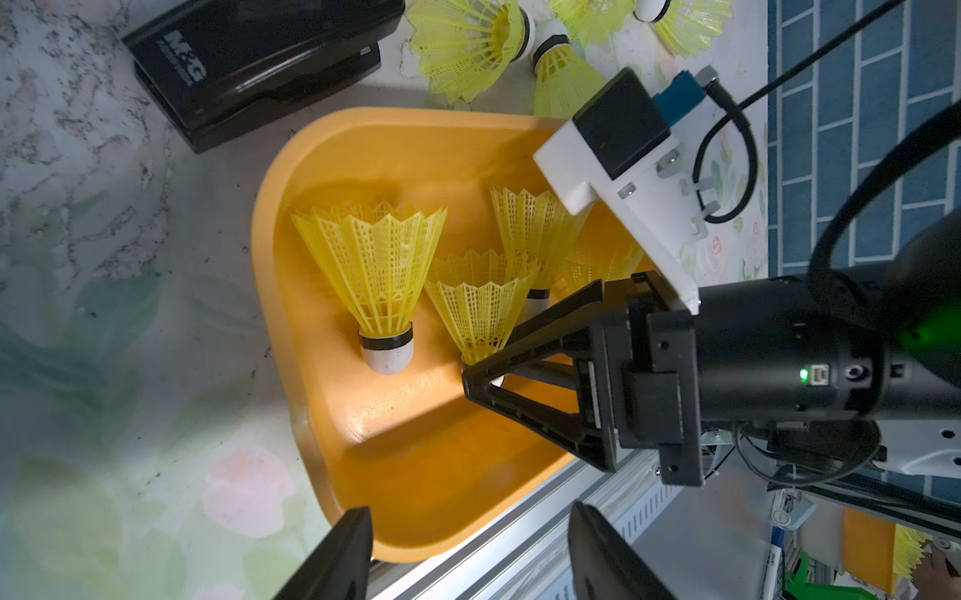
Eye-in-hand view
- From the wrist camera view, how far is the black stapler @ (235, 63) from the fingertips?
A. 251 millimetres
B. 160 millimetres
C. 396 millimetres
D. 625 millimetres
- B
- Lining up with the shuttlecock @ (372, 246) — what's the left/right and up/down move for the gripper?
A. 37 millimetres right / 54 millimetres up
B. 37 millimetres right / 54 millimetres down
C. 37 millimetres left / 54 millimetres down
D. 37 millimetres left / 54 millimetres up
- D
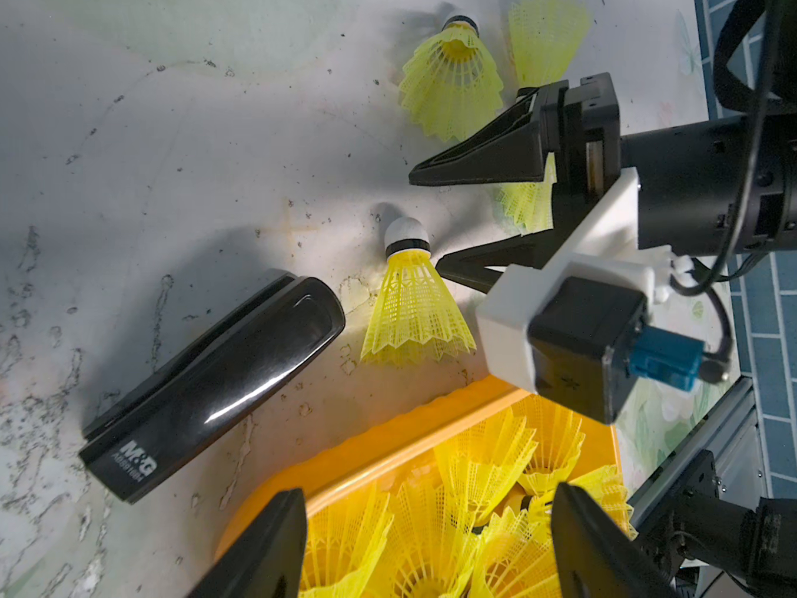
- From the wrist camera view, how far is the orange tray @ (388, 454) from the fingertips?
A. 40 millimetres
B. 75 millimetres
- B
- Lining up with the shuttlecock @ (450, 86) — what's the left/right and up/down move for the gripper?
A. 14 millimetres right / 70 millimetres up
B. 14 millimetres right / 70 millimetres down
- A
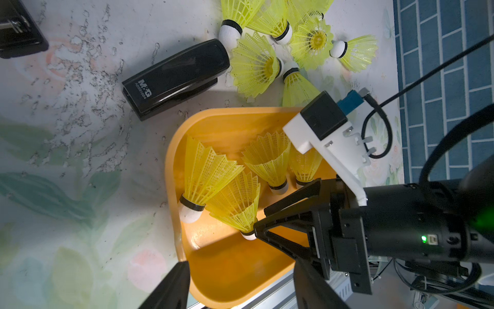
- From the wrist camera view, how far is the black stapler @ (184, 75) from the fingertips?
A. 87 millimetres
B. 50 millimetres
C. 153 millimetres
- C
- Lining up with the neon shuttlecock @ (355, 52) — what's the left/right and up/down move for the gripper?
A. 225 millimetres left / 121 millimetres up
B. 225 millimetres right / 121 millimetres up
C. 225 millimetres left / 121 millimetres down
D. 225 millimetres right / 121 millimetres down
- B
